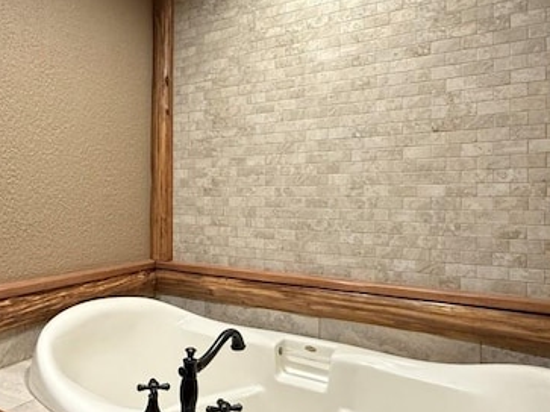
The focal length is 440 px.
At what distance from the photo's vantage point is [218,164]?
2.28 m

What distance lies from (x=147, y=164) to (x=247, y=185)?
63 cm

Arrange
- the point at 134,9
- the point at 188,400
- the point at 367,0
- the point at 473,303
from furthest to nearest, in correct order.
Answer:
1. the point at 134,9
2. the point at 367,0
3. the point at 473,303
4. the point at 188,400

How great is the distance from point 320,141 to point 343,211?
0.32m

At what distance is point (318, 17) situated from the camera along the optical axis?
2097mm

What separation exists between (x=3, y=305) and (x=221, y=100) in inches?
55.4

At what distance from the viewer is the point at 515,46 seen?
1777 millimetres

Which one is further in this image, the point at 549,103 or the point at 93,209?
the point at 93,209

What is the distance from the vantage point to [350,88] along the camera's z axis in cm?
201

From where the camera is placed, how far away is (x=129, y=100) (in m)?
2.31

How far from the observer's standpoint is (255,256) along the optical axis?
2155mm

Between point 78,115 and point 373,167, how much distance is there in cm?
133

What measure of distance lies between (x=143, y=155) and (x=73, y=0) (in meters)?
0.78

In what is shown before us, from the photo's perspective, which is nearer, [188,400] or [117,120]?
[188,400]

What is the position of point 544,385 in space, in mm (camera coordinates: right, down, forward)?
(751, 518, 1342)

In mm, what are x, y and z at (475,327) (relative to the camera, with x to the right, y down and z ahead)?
(699, 446, 1675)

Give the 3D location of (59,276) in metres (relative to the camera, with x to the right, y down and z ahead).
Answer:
(-0.96, 0.31, 1.81)

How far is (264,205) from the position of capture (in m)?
2.14

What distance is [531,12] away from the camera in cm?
177

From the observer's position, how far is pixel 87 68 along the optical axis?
2.04m

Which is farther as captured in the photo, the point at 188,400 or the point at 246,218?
the point at 246,218

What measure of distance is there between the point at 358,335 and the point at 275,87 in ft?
3.87

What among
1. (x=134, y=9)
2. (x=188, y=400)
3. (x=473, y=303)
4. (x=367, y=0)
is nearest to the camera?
(x=188, y=400)
